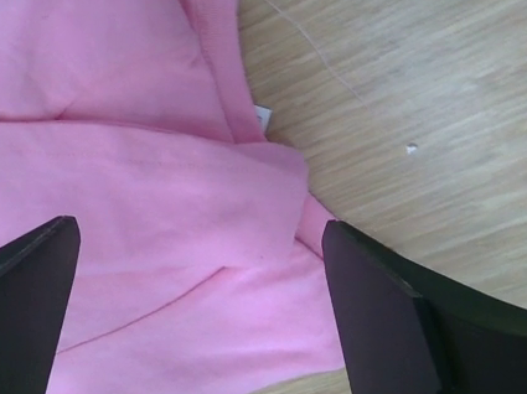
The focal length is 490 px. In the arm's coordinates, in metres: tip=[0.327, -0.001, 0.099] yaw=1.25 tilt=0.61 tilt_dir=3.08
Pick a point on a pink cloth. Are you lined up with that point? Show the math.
Pink cloth: at (78, 91)
Where the gripper would land if lowered straight down: (232, 160)
Error right in the picture ≈ -0.072 m
Error up in the picture ≈ 0.031 m
Picture right, in the arm's axes = (cos(yaw), sin(yaw)) = (cos(1.25), sin(1.25)) = (0.315, 0.949)
Picture up, in the arm's axes = (-sin(yaw), cos(yaw)) = (-0.949, 0.315)
Move = error right * picture right + error up * picture up = -0.072 * (0.315, 0.949) + 0.031 * (-0.949, 0.315) = (-0.052, -0.059) m
Goal = tip + move = (0.327, -0.001) + (-0.052, -0.059) = (0.275, -0.060) m
Distance to move = sqrt((-0.052)^2 + (-0.059)^2) = 0.079 m
Lined up (within 0.02 m)? 0.079 >= 0.02, so no
